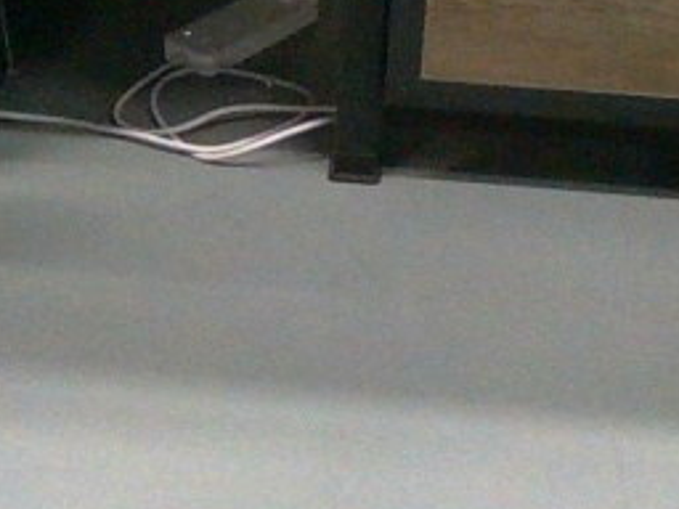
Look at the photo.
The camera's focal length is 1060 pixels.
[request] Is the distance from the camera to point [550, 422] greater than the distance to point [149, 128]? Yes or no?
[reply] no
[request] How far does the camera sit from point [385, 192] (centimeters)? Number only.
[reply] 101.2
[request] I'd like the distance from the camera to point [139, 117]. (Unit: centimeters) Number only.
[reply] 107.2
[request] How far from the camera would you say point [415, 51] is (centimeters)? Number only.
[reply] 95.6
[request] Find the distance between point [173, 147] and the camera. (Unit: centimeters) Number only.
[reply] 104.0
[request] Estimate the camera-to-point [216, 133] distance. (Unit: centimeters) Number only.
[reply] 106.5
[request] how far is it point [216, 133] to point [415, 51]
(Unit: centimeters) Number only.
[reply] 23.1
